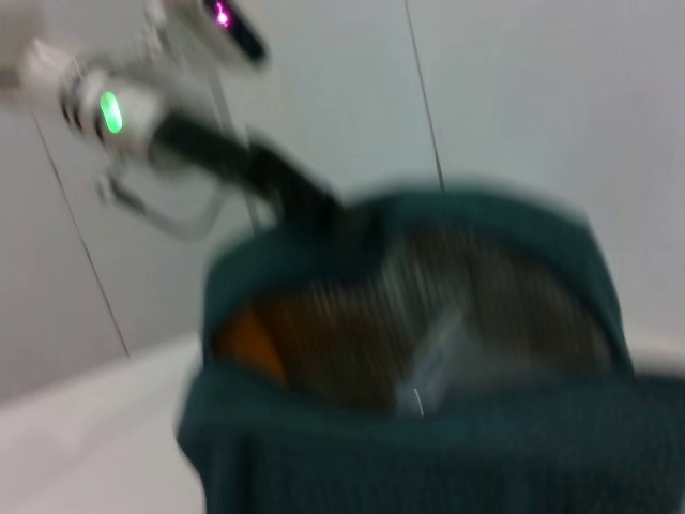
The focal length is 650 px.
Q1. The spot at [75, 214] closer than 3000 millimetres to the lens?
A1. yep

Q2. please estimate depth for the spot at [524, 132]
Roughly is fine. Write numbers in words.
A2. five hundred eighty-eight millimetres

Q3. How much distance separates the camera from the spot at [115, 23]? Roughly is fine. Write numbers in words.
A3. one thousand two hundred eighty-two millimetres

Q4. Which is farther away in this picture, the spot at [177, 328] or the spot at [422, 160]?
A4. the spot at [177, 328]

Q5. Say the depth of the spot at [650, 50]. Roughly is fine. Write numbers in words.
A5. four hundred fifty-two millimetres

